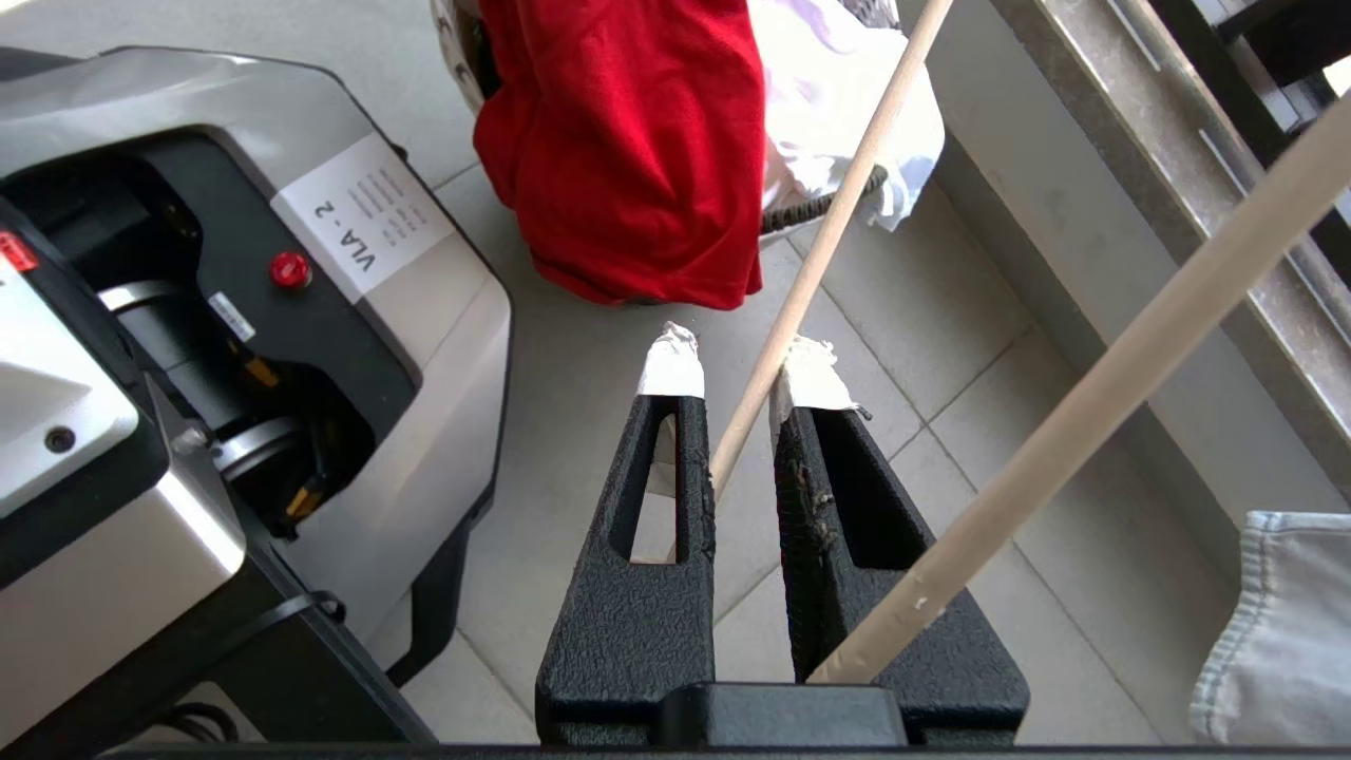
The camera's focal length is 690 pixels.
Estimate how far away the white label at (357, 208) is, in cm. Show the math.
Physical size ≈ 9.9 cm
Opposite edges: (323, 163), (401, 267)
Size in pixels = sqrt((401 - 323)^2 + (267 - 163)^2) = 130 px
Depth = focal length * physical size / size in pixels = 690 * 9.9 / 130 = 52.5 cm
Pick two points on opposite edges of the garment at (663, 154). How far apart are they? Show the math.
Physical size ≈ 19.8 cm
Opposite edges: (479, 154), (763, 154)
Size in pixels = 763 - 479 = 284 px
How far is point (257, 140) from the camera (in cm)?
51.7
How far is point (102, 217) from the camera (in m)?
0.519
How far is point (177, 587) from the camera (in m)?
0.285
